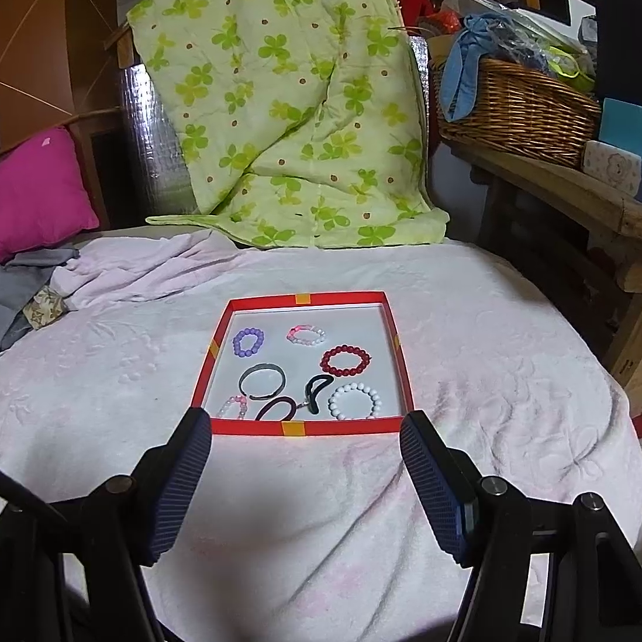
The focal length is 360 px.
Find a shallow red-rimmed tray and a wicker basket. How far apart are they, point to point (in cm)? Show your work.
Shallow red-rimmed tray: pixel (356, 319), depth ≈ 57.7 cm
Wicker basket: pixel (525, 113), depth ≈ 57.4 cm
Difference across the image ≈ 59.6 cm
Depth difference = 57.7 - 57.4 = 0.3 cm
Total distance = sqrt(difference across the image^2 + depth difference^2) = sqrt(59.6^2 + 0.3^2) = 59.6 cm
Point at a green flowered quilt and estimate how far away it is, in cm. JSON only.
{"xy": [275, 47], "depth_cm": 82.0}
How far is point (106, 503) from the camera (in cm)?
6.8
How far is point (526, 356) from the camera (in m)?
0.478
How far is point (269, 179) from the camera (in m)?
1.003
